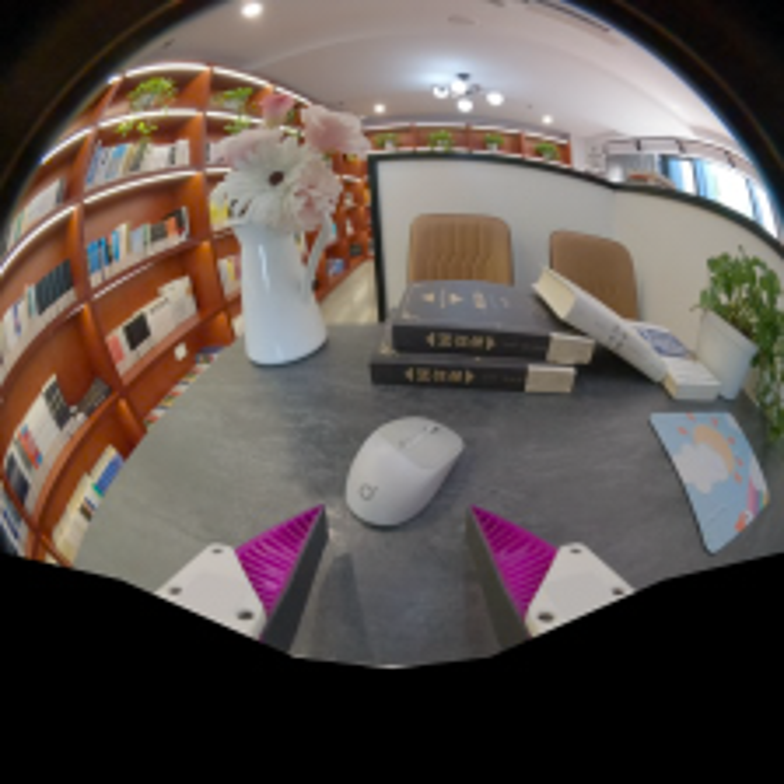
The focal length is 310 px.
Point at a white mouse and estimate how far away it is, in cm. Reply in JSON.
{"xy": [400, 463], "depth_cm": 20.9}
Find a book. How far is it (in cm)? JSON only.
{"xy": [435, 316], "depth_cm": 33.6}
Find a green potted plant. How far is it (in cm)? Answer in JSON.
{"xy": [439, 141], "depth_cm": 316.2}
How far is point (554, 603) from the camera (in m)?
0.062
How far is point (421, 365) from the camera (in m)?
0.329
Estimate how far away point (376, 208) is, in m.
1.163
